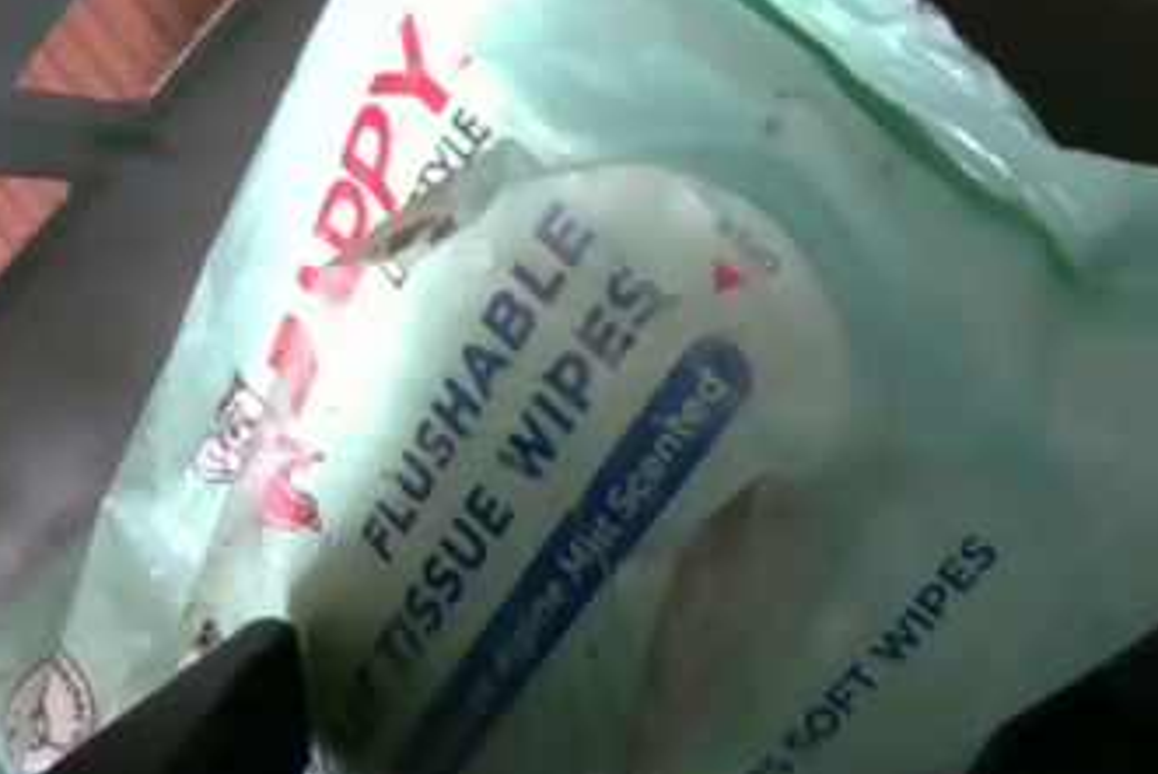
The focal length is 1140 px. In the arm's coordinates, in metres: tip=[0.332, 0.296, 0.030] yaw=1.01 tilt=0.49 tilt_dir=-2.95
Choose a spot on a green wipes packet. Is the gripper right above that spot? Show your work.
Green wipes packet: at (739, 401)
Going straight down, the gripper lands at: (622, 684)
Offset right in the picture ≈ 0.013 m
Offset up in the picture ≈ 0.028 m
Picture right, in the arm's axes = (cos(yaw), sin(yaw)) = (cos(1.01), sin(1.01)) = (0.532, 0.847)
Picture up, in the arm's axes = (-sin(yaw), cos(yaw)) = (-0.847, 0.532)
Move = offset right × picture right + offset up × picture up = 0.013 × (0.532, 0.847) + 0.028 × (-0.847, 0.532) = (-0.017, 0.026) m
Goal = tip + move = (0.332, 0.296) + (-0.017, 0.026) = (0.315, 0.322) m
Length of the move = √((-0.017)² + 0.026²) = 0.031 m
Lined up (within 0.02 m)? 0.031 ≥ 0.02, so no
